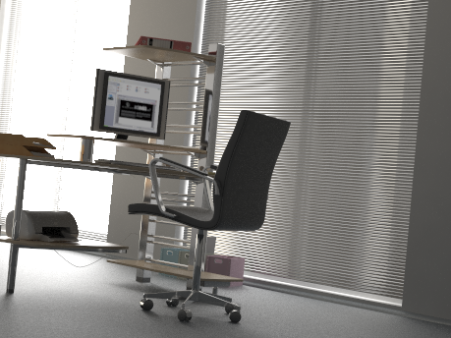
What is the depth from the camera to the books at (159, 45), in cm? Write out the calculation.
Edges: (137, 40), (191, 47)
Actual size across the view ≈ 34.2 cm
Size in the image = √((191 − 137)² + (47 − 40)²) = 54 px
Focal length ≈ 870 px
Depth = focal length × actual size ÷ size in the image = 870 × 34.2 ÷ 54 = 551.0 cm
